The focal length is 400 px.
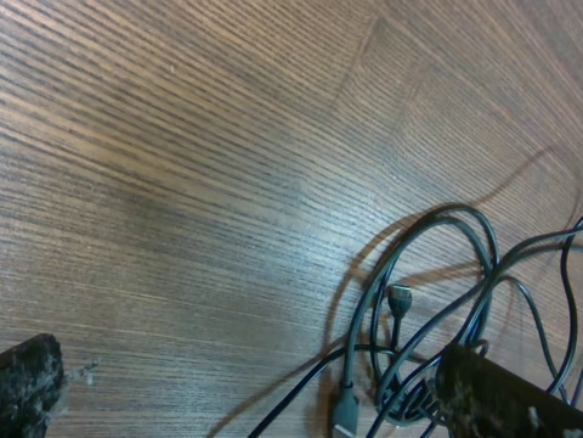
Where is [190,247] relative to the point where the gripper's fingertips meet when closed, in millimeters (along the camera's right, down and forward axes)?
(-28, -23, 50)

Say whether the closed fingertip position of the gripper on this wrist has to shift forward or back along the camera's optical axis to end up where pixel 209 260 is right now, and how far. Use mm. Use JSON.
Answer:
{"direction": "forward", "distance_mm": 55}

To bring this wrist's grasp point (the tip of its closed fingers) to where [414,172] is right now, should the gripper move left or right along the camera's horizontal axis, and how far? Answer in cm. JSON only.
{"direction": "right", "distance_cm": 6.9}

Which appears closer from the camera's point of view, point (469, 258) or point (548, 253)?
point (469, 258)

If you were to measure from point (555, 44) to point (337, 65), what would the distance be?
5.93 inches

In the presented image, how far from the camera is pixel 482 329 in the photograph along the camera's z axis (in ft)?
0.89

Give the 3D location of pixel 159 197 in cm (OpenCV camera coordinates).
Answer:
(-4.6, -0.7, 13.3)

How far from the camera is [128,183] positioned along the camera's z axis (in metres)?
0.13

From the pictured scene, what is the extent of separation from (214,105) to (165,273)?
63mm

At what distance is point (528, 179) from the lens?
0.25 m

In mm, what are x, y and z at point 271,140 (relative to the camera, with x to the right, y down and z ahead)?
(-8, -30, 150)

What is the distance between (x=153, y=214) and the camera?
134mm

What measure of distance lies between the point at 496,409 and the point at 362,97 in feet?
0.41

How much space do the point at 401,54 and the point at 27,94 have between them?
0.14 metres

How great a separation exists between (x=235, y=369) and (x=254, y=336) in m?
0.02

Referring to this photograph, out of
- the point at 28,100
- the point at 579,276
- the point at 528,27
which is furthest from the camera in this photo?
the point at 579,276

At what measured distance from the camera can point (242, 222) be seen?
0.503ft

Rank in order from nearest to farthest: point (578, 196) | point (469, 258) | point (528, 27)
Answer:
1. point (528, 27)
2. point (469, 258)
3. point (578, 196)

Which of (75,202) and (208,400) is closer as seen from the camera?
(75,202)

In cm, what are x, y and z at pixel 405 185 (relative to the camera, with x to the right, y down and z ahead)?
(5.4, -1.6, 19.7)

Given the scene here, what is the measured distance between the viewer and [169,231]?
13.8 centimetres

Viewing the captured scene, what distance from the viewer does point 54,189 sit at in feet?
0.38

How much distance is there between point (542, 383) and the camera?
358 mm

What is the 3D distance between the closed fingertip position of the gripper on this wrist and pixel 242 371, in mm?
87

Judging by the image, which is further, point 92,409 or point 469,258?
point 469,258

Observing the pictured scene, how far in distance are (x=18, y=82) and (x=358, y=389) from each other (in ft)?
0.70

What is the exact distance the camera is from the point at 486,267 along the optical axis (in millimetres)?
256
